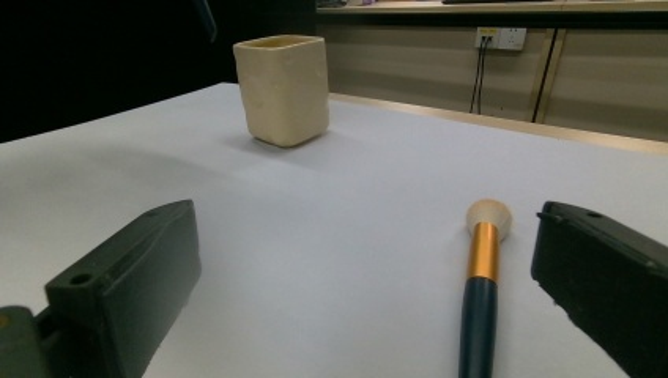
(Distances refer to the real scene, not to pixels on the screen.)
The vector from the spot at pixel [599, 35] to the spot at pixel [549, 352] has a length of 1388 millimetres.
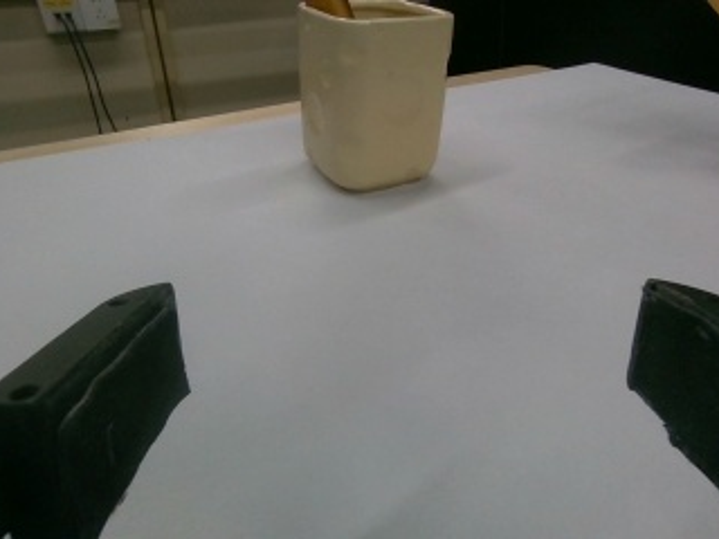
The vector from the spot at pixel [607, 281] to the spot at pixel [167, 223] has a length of 256 millimetres.
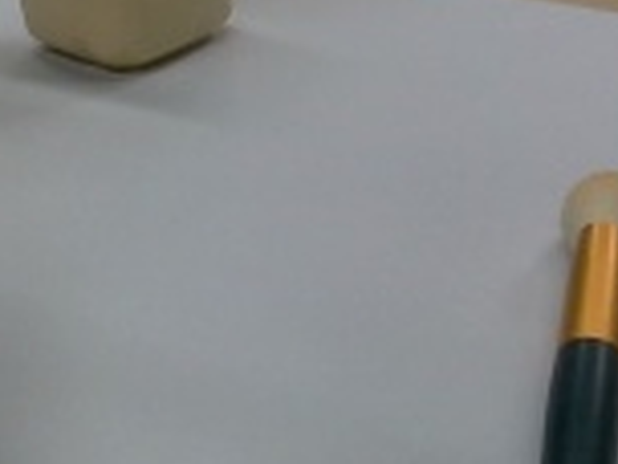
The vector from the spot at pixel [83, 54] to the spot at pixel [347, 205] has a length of 174 millimetres.
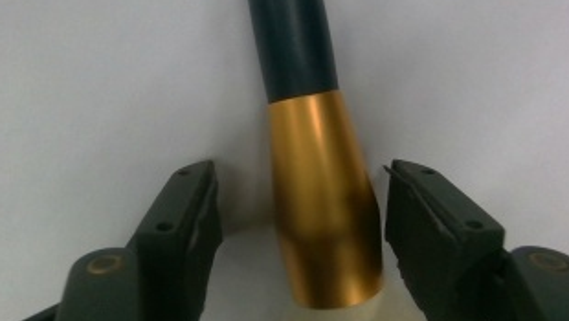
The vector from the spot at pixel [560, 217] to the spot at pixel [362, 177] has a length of 78 millimetres.
